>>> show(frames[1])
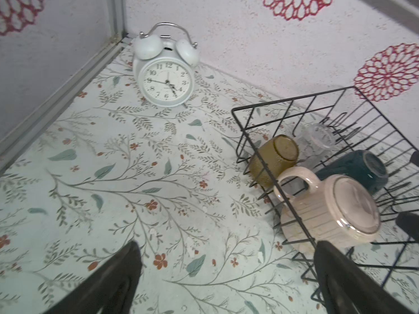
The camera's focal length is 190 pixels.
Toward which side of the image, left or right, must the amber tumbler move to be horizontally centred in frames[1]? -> left
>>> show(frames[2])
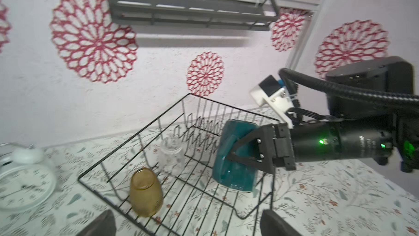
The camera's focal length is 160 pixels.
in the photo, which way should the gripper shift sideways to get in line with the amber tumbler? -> left
